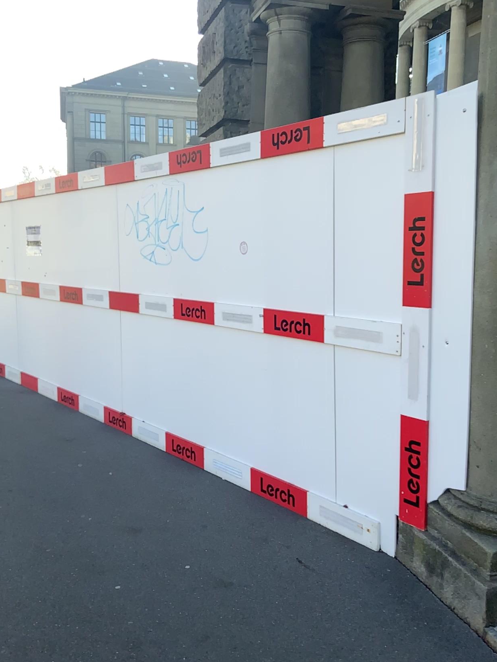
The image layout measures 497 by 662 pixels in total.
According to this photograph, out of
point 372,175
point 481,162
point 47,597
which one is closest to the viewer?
point 481,162

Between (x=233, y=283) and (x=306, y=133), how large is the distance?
105 cm

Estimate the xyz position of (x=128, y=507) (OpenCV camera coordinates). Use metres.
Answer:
(-0.68, 1.00, 3.71)

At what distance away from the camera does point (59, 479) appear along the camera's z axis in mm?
4103

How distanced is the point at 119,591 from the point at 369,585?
1090mm

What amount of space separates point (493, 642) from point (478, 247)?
4.89 ft

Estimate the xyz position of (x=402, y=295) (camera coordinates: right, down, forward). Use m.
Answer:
(0.69, -0.16, 2.86)

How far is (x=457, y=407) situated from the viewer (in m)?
2.75

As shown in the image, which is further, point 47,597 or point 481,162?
point 47,597

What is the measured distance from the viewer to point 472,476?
8.93ft

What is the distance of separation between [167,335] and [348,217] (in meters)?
1.92

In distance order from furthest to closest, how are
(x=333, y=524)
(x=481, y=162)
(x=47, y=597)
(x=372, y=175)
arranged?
(x=333, y=524) > (x=372, y=175) > (x=47, y=597) > (x=481, y=162)

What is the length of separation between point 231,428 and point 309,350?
94cm

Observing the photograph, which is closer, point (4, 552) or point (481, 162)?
point (481, 162)

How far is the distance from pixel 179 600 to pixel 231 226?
2097mm

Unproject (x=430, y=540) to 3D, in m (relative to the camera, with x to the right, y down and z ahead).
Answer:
(0.79, 0.90, 2.80)

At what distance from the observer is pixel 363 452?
3.18 meters

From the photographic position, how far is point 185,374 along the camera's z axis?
14.6 ft

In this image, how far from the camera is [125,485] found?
401 centimetres

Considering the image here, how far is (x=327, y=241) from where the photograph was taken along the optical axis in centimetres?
324

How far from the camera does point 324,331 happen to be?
131 inches

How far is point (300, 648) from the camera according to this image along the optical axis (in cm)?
242
